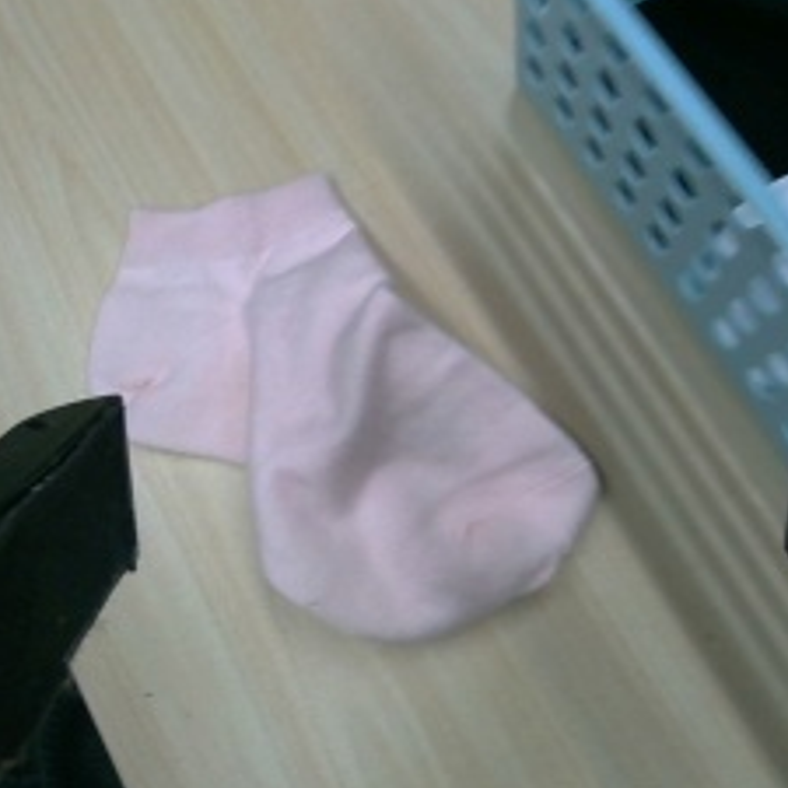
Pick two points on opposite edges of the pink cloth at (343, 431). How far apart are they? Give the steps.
True span ≈ 15.9 cm
Opposite edges: (139, 214), (504, 601)
Span in the image = √((504 − 139)² + (601 − 214)²) = 532 px
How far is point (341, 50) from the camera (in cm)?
25.0
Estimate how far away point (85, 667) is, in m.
0.215
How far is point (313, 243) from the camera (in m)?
0.224
